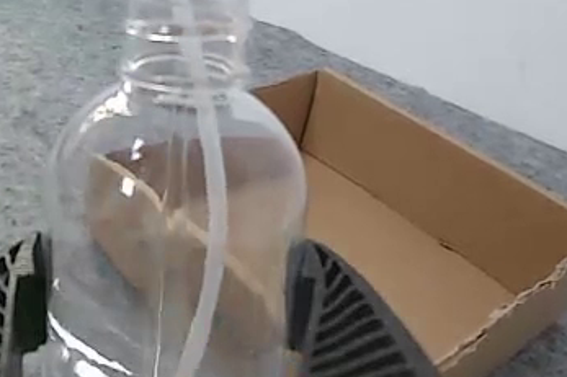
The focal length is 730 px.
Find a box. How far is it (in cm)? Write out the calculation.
Location: (476, 255)
Endpoints: (304, 74), (547, 326)
Span in pixels = sqrt((547 - 304)**2 + (326 - 74)**2) = 350 px
Actual span ~ 17.6 cm
Depth = focal length * actual span / span in pixels = 730 * 17.6 / 350 = 36.7 cm
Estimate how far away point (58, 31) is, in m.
0.53
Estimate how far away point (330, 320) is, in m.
0.11
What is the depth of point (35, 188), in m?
0.36
